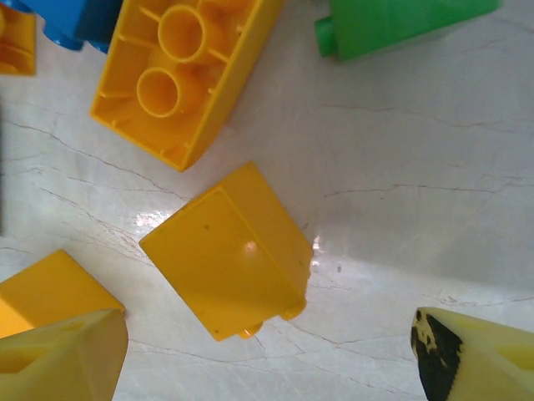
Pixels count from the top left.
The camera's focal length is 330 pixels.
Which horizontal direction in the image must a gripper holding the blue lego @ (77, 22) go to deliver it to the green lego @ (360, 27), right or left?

Right.

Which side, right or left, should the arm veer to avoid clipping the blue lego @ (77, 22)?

Right.

